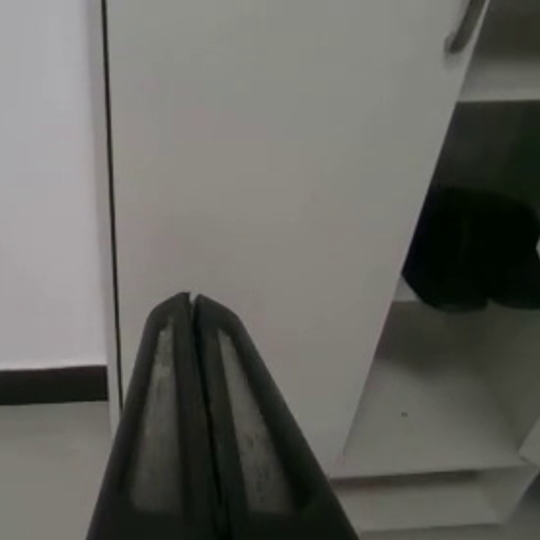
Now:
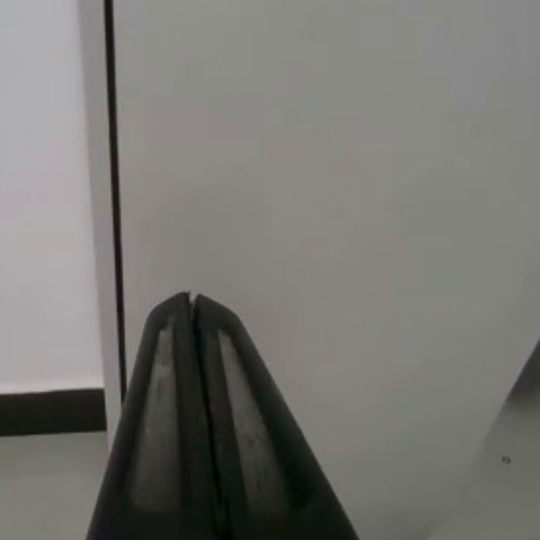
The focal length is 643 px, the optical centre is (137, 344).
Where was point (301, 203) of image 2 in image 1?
[224, 238]
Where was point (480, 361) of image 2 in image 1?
[351, 334]
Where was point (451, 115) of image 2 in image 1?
[306, 190]
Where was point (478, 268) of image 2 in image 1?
[338, 274]
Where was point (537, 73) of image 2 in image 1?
[351, 167]
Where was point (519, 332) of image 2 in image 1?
[373, 315]
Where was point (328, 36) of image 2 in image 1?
[231, 152]
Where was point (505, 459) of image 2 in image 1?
[404, 413]
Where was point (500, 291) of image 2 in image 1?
[354, 289]
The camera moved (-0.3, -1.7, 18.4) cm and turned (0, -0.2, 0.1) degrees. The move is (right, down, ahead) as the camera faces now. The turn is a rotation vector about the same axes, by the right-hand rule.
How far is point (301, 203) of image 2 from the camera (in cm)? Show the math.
Same point in image 1: (224, 238)
Lens distortion: small
Corrected for the turn = (224, 238) rotated by (0, 0.2, -0.1) degrees = (226, 238)
Disparity in x = 226 - 301 = -75 px
Pixels from centre = 226 - 137 = 89 px
Depth = (focal length × move right - pixels from centre × move ahead) / disparity = (643 × (-0.3) - 89 × 18.4) / (-75) = (-192.9 - 1637.6) / (-75) = -1830.5 / (-75) = 24.4 cm
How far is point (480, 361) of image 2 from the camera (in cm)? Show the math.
Same point in image 1: (351, 334)
Lens distortion: small
Corrected for the turn = (351, 334) rotated by (0, 0.2, -0.1) degrees = (353, 334)
Disparity in x = 353 - 480 = -127 px
Pixels from centre = 353 - 137 = 216 px
Depth = (focal length × move right - pixels from centre × move ahead) / disparity = (643 × (-0.3) - 216 × 18.4) / (-127) = (-192.9 - 3974.4) / (-127) = -4167.3 / (-127) = 32.8 cm
